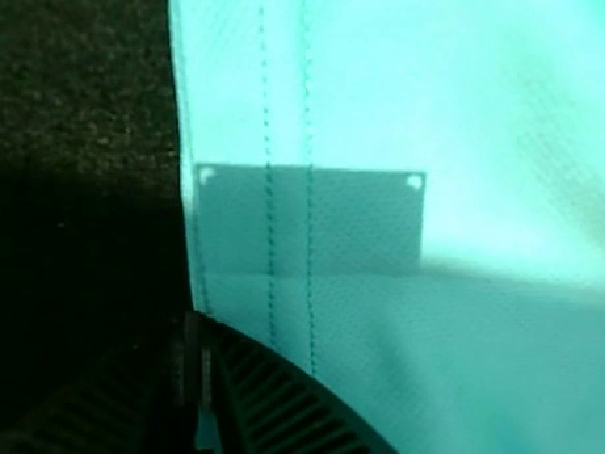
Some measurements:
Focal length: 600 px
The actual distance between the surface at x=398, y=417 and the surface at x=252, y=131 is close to 0.072 m.
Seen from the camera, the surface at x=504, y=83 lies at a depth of 0.113 m.
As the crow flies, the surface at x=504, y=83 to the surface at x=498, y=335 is 0.053 m.
